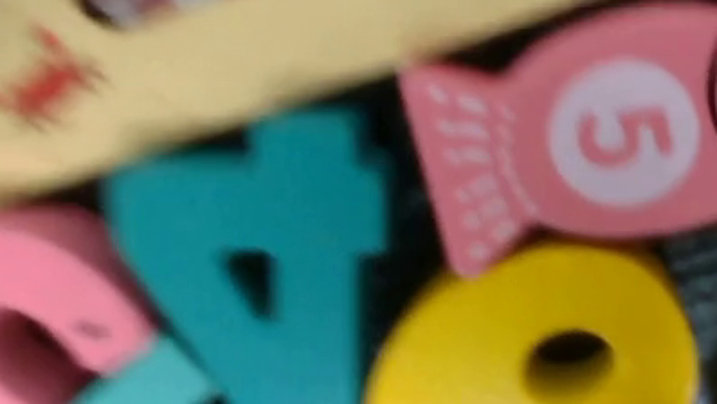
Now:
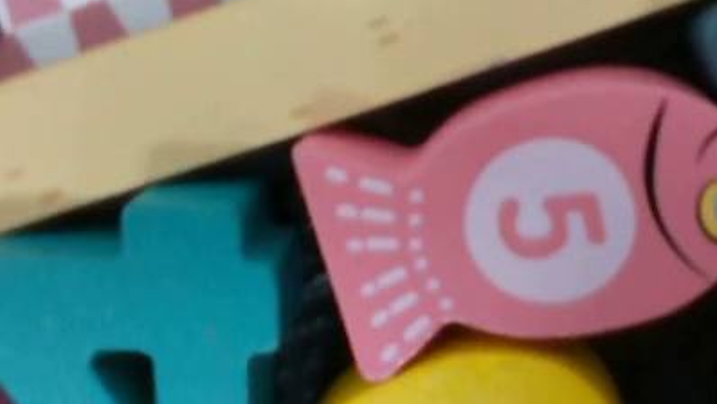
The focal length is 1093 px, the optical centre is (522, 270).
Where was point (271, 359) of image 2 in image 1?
[374, 261]
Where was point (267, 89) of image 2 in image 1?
[375, 20]
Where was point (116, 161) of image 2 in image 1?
[243, 84]
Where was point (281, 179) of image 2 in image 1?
[385, 107]
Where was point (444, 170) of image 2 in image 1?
[531, 90]
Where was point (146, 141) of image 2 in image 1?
[269, 67]
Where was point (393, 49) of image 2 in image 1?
out of view
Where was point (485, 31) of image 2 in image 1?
out of view
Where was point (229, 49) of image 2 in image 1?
out of view
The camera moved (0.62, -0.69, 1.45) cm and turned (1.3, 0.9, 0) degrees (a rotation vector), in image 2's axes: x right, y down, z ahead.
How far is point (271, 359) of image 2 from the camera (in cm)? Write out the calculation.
Same point in image 1: (374, 261)
Lens distortion: small
Corrected for the turn = (374, 261) rotated by (-1.3, -0.9, 0) degrees = (356, 286)
Shift in x = 356 - 271 = 85 px
Pixels from centre = 356 - 522 = -166 px
Depth = (focal length * move right - pixels from centre * move ahead) / shift = (1093 * 0.62 - (-166) * 1.45) / 85 = (677.66 - (-240.7)) / 85 = 918.36 / 85 = 10.8 cm
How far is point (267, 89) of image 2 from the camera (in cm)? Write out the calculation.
Same point in image 1: (375, 20)
Lens distortion: small
Corrected for the turn = (375, 20) rotated by (-1.3, -0.9, 0) degrees = (358, 45)
Shift in x = 358 - 267 = 91 px
Pixels from centre = 358 - 522 = -164 px
Depth = (focal length * move right - pixels from centre * move ahead) / shift = (1093 * 0.62 - (-164) * 1.45) / 91 = (677.66 - (-237.8)) / 91 = 915.46 / 91 = 10.1 cm
